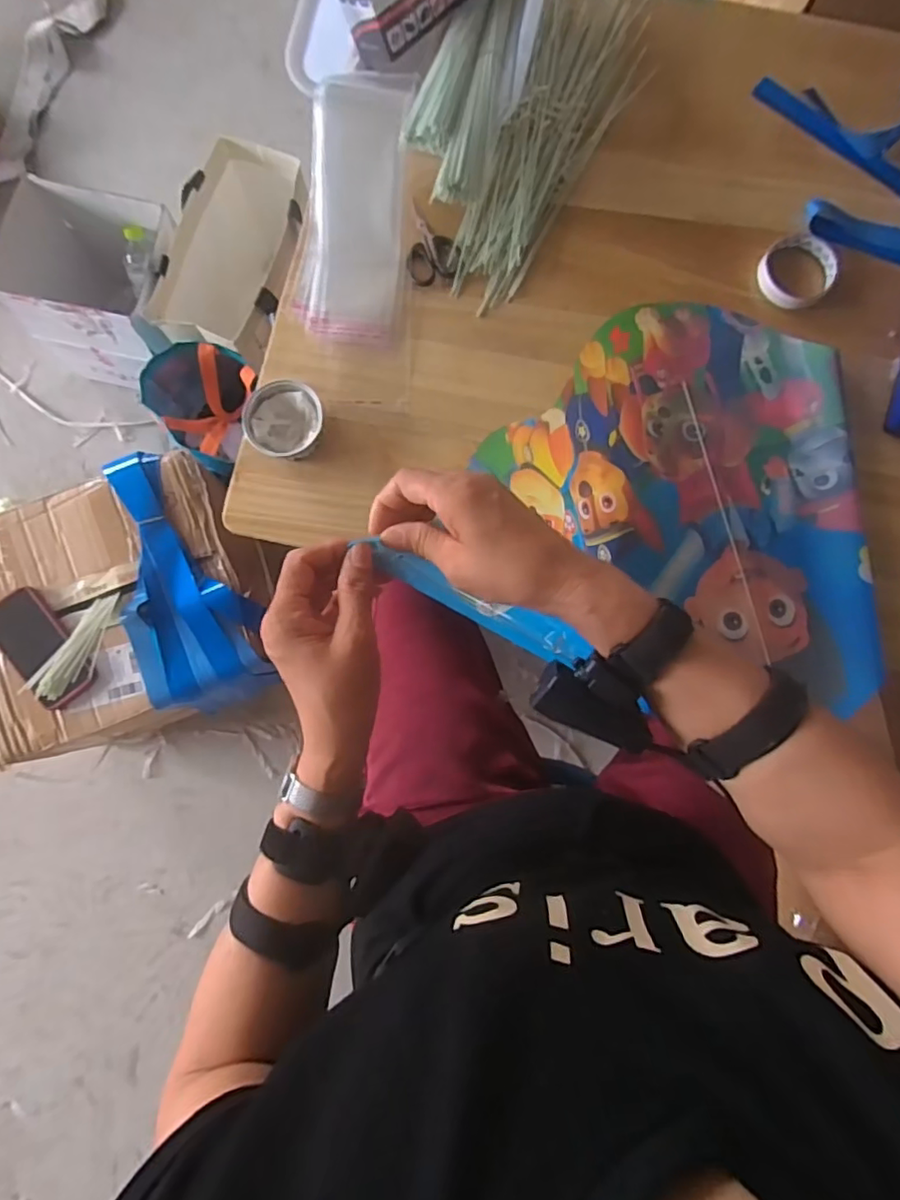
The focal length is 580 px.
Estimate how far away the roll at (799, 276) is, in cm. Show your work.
Edges: (755, 272), (839, 272)
Real size ≈ 9.6 cm
Size in the image = 839 − 755 = 84 px
Depth = focal length × real size ÷ size in the image = 580 × 9.6 ÷ 84 = 66.3 cm
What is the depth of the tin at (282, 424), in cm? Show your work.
Edges: (241, 420), (323, 420)
Real size ≈ 8.9 cm
Size in the image = 323 − 241 = 82 px
Depth = focal length × real size ÷ size in the image = 580 × 8.9 ÷ 82 = 63.0 cm
